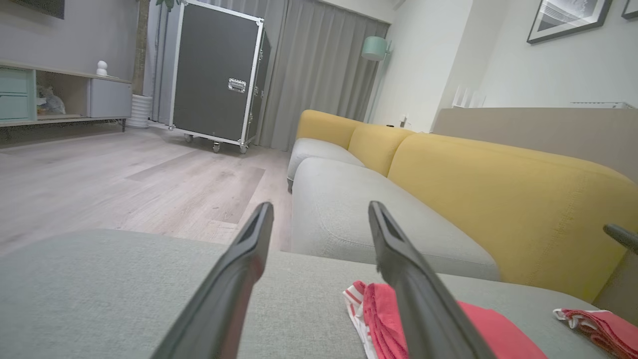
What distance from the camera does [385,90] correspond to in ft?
9.67

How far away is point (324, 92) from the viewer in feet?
11.21

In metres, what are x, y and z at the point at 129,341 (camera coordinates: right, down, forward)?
(-0.161, 0.129, 0.199)

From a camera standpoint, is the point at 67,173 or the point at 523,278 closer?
the point at 523,278

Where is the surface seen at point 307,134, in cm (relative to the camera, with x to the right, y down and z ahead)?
(-12.8, -63.5, 276.0)

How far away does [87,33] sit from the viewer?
2.00 meters

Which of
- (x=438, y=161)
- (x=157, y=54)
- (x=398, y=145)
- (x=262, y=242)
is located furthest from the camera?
(x=157, y=54)

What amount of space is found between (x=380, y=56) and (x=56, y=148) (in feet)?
10.15

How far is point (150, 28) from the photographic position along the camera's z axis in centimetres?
285.4

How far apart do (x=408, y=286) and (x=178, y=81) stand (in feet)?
8.78

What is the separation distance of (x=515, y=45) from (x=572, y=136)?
1.02m

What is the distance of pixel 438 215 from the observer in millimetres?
943

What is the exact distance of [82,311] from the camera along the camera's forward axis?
215 mm

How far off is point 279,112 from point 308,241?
306.8cm

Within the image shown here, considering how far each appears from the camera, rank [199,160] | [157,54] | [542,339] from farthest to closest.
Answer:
[157,54], [199,160], [542,339]

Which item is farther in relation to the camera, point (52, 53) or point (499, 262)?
point (52, 53)

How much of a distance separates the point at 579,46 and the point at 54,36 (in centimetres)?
339.4

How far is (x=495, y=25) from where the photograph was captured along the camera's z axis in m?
1.65

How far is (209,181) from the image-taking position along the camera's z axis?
1.65m

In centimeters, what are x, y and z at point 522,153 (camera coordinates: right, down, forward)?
(68.6, -12.5, 79.9)

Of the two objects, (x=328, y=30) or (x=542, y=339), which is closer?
(x=542, y=339)

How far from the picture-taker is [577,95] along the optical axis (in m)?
1.10

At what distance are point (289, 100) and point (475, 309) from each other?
344.1 centimetres
